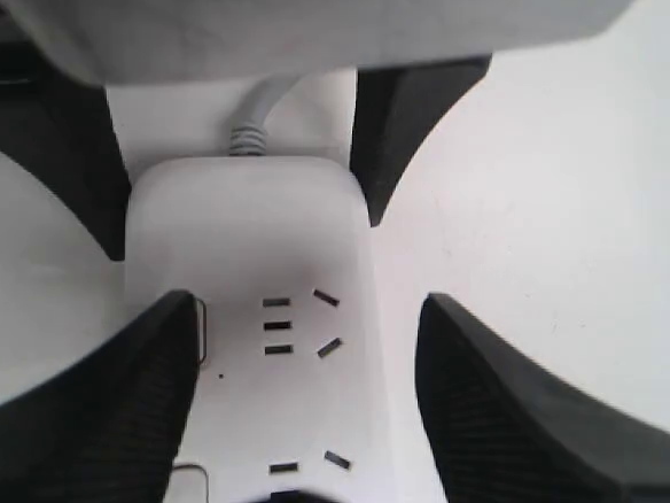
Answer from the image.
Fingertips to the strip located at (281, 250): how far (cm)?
4.3 cm
